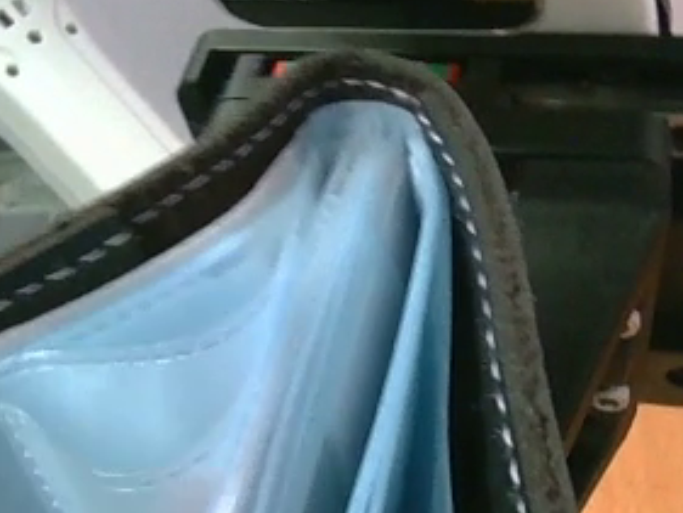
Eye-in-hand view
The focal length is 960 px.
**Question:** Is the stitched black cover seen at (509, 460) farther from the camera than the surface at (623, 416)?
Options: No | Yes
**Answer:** No

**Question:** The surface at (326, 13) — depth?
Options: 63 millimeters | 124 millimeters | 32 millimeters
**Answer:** 124 millimeters

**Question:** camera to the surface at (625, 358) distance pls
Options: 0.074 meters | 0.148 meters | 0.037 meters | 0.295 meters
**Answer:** 0.148 meters

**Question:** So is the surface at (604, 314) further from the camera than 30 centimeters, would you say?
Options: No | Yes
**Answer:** No

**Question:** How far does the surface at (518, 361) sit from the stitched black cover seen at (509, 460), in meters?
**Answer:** 0.008 meters

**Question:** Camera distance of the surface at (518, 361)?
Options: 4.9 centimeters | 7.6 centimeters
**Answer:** 7.6 centimeters

